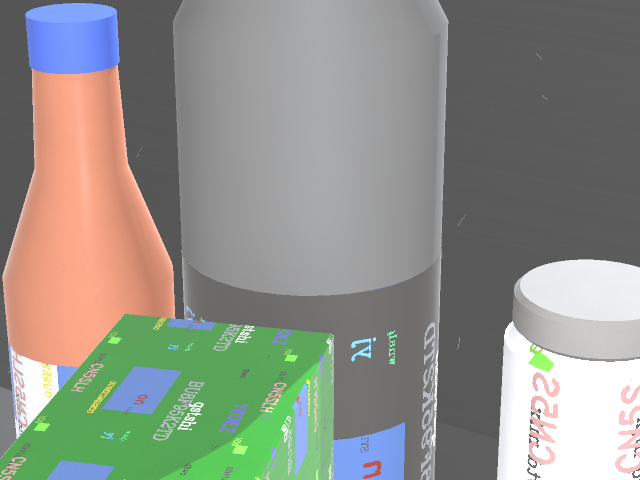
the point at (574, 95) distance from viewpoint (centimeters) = 85.2
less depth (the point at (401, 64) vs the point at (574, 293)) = point at (401, 64)
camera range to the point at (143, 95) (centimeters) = 103.6
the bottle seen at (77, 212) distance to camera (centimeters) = 48.1
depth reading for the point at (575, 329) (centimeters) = 47.7
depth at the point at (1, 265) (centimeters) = 117.8
